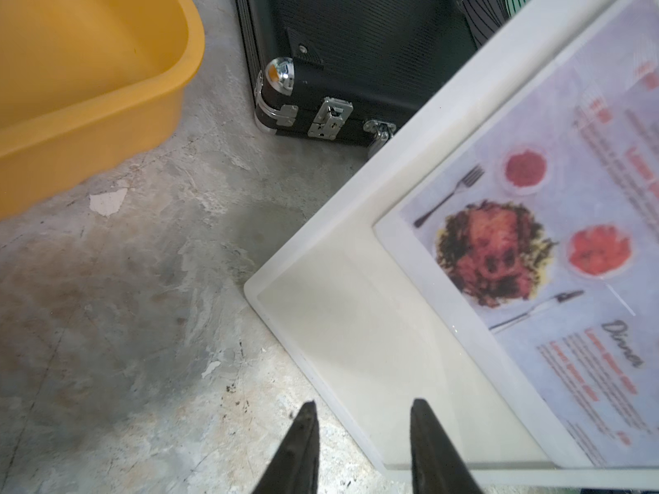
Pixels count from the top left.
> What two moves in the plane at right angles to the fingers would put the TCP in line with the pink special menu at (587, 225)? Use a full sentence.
Depth aside, aligning with the pink special menu at (587, 225) needs a move of 0.068 metres right and 0.057 metres up.
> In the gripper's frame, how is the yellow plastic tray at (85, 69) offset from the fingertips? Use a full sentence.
Using the gripper's own axes, the move from the fingertips to the yellow plastic tray at (85, 69) is 0.181 metres left, 0.106 metres up and 0.149 metres forward.
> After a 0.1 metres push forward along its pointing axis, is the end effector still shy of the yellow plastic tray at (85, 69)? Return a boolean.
true
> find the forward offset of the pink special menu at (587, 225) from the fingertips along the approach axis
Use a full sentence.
The axial distance from the jaws to the pink special menu at (587, 225) is 0.016 metres.
